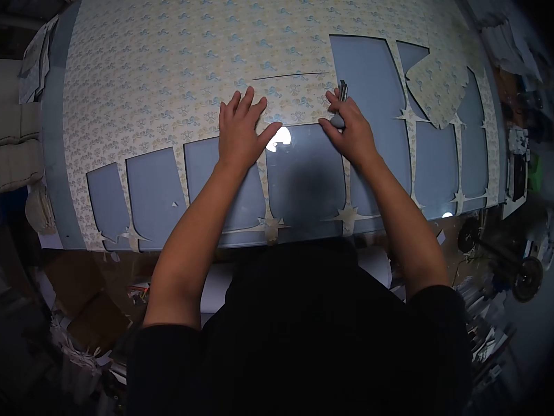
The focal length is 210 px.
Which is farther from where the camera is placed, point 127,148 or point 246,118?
point 127,148

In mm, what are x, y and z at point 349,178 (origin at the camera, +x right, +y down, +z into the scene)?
(162, -65, 452)

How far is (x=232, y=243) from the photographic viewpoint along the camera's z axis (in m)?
0.49

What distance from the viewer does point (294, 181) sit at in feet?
1.48

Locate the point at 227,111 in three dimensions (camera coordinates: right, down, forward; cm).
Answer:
(-9.7, -19.5, 38.9)

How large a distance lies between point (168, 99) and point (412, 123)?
1.915ft

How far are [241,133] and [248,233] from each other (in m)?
0.23

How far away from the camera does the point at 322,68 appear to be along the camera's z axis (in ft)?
1.26

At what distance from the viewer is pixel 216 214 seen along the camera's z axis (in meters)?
0.35

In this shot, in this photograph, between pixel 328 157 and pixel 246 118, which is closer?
pixel 246 118

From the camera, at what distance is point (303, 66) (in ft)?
1.27

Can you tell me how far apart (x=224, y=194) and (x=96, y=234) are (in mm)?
506

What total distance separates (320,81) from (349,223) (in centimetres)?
32.2

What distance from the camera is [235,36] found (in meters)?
0.36

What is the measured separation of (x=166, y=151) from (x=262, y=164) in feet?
0.75

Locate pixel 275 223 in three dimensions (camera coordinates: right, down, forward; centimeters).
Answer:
(-0.3, 3.5, 47.3)

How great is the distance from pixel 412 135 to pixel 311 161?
26.9 cm

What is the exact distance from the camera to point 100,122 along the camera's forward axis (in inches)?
15.94

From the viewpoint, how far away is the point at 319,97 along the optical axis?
0.40 metres

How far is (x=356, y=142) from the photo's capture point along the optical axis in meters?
0.38
